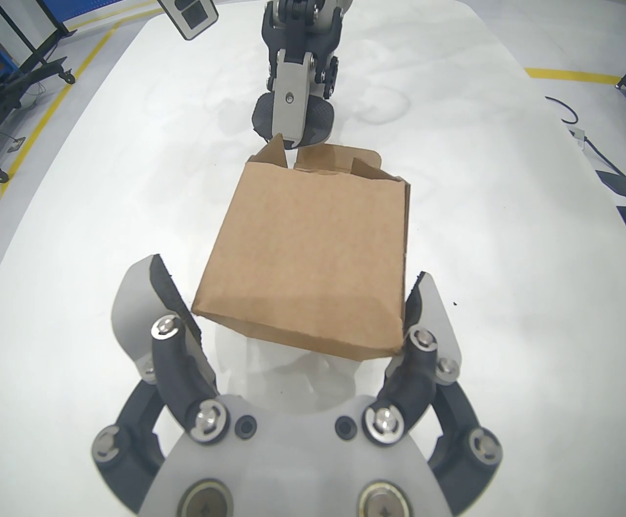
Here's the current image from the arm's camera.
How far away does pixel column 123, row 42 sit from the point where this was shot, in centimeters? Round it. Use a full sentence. Pixel column 123, row 42 lies at roughly 178 cm from the camera.
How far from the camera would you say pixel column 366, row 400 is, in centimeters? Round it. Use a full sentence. Pixel column 366, row 400 appears at a camera distance of 6 cm.
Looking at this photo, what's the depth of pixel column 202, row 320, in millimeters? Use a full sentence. The distance from the camera to pixel column 202, row 320 is 170 mm.
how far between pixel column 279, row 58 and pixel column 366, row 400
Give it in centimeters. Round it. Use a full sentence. The distance of pixel column 279, row 58 from pixel column 366, row 400 is about 18 cm.
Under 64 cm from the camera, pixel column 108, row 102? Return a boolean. True
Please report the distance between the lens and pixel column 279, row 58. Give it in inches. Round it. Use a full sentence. From where the picture was taken, pixel column 279, row 58 is about 5 in away.
